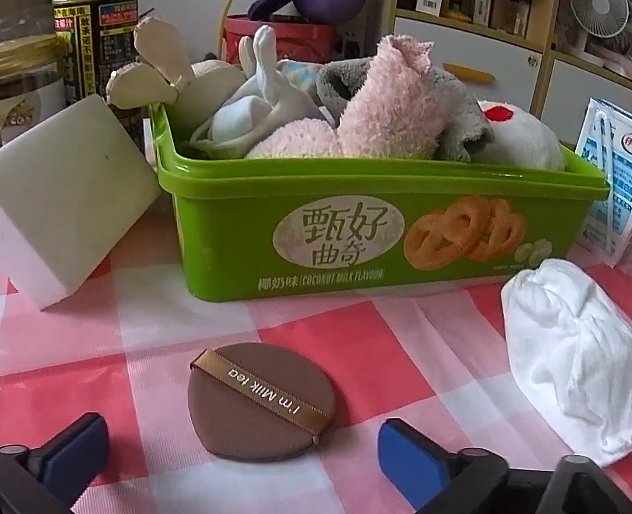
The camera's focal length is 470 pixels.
What distance separates the white sponge block at [57, 214] from the camera? Answer in a sentence.
From where the picture was taken, the white sponge block at [57, 214] is about 178 mm away.

How far back from the lens is the green cookie tub at [374, 244]? Answer in a sentence.
As far as I can tell, the green cookie tub at [374, 244] is 210 mm from the camera.

Can you estimate how far the green cookie tub at [374, 244] is from the tin can at [96, 43]? Answer in a sentence.
The tin can at [96, 43] and the green cookie tub at [374, 244] sit about 191 mm from each other.

What is the true 3D distance from the brown ribboned powder puff at [261, 402] to the white bundled cloth at [575, 358]? Answer in a sentence.
Taking depth into account, the brown ribboned powder puff at [261, 402] and the white bundled cloth at [575, 358] are 118 mm apart.

Along the optical axis, what's the offset from point [193, 387] to the tin can at [96, 43]? Answer in a sentence.
The tin can at [96, 43] is more remote from the camera than point [193, 387] by 72 mm.

Checking: how far is point [311, 391] from my camera right now? Answer in a sentence.
The estimated depth of point [311, 391] from the camera is 163 mm.

